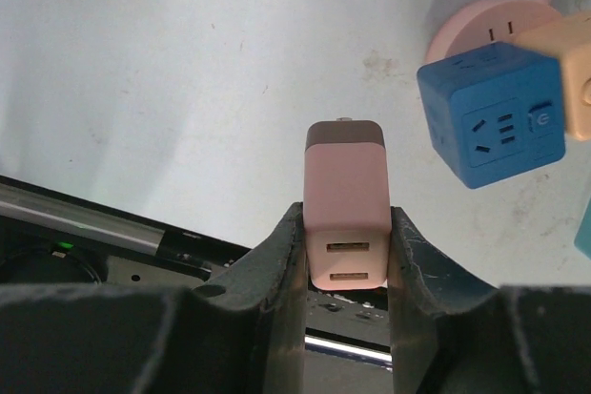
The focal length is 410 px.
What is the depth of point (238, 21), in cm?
25.0
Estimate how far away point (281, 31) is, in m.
0.257
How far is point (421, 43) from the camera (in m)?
0.275
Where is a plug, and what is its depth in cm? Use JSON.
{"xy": [347, 207], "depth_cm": 11.8}
